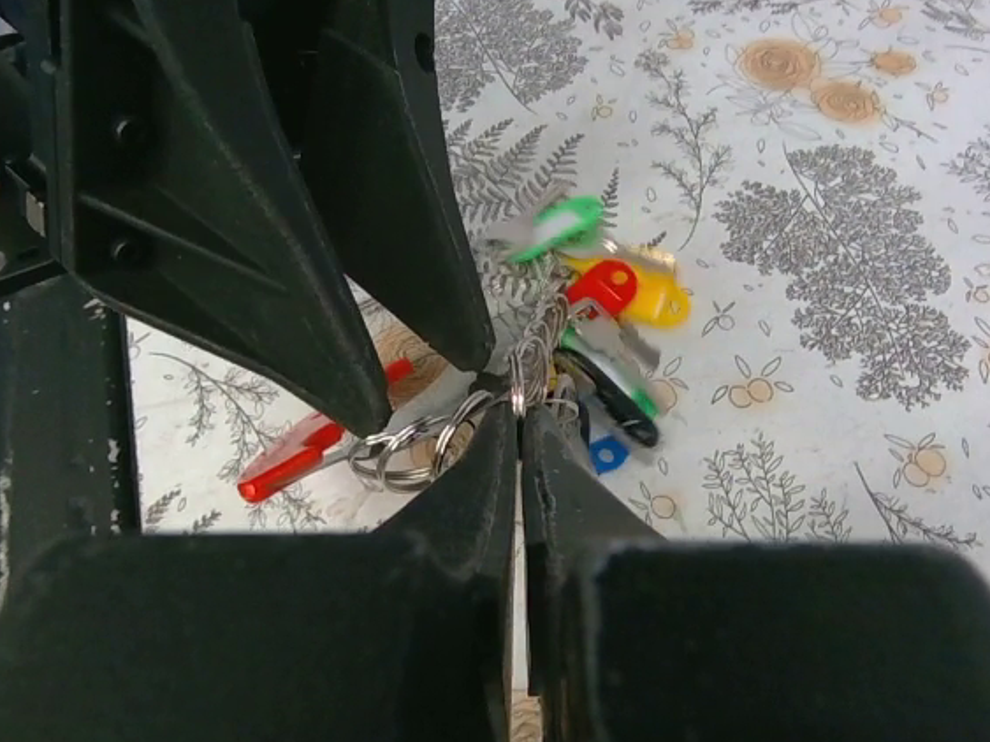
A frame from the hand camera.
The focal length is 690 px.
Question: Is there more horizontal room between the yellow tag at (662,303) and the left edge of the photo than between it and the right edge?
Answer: yes

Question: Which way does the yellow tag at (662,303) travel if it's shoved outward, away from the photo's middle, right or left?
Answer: right

